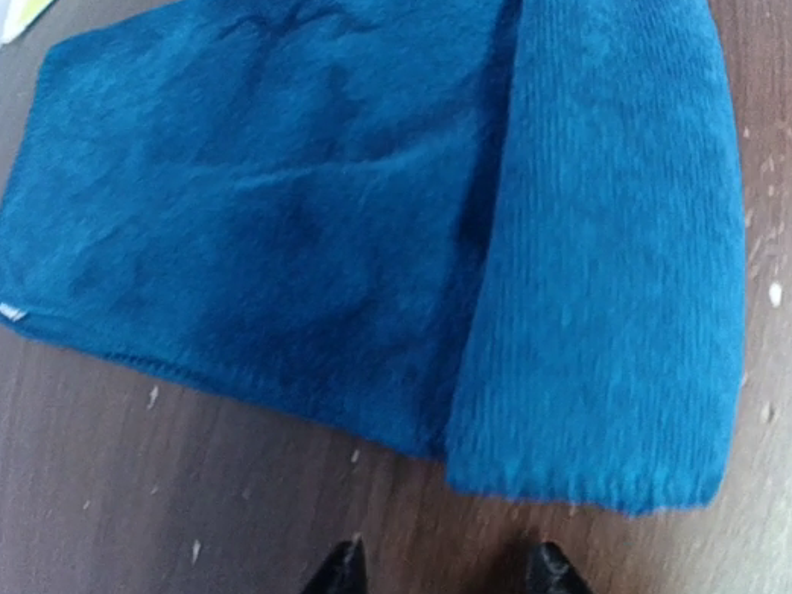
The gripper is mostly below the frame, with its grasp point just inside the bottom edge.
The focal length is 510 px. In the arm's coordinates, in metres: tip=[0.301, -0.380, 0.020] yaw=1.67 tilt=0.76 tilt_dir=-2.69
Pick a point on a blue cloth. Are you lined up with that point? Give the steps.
Blue cloth: pixel (403, 195)
Going straight down, the gripper lands at: (459, 559)
Offset right in the picture ≈ -0.008 m
Offset up in the picture ≈ 0.078 m
Picture right, in the arm's axes = (cos(yaw), sin(yaw)) = (cos(1.67), sin(1.67)) = (-0.099, 0.995)
Picture up, in the arm's axes = (-sin(yaw), cos(yaw)) = (-0.995, -0.099)
Move = offset right × picture right + offset up × picture up = -0.008 × (-0.099, 0.995) + 0.078 × (-0.995, -0.099) = (-0.077, -0.016) m
New position = tip + move = (0.301, -0.380) + (-0.077, -0.016) = (0.224, -0.396) m
Distance to move = √((-0.077)² + (-0.016)²) = 0.079 m
Lined up (within 0.02 m)? 0.079 ≥ 0.02, so no
